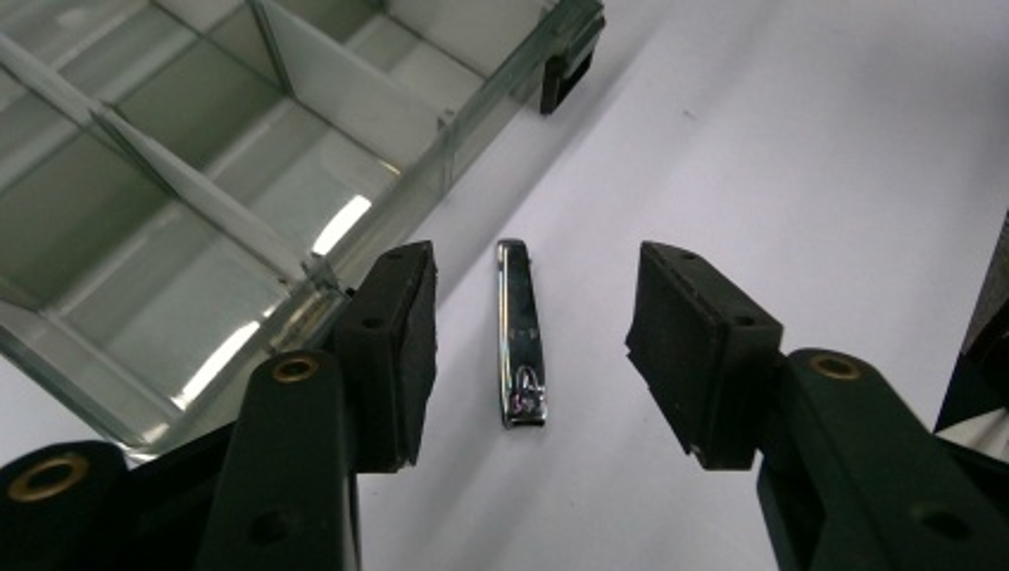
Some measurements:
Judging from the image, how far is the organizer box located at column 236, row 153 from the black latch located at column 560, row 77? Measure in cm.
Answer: ~10 cm
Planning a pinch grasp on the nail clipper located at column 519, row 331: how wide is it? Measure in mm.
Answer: ~11 mm
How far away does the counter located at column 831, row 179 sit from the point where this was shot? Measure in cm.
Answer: ~19 cm
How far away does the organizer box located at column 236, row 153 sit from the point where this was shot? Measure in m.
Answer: ~0.16 m
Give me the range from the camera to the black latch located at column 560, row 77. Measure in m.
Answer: ~0.16 m
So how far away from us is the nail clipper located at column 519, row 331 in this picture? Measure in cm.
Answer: ~15 cm
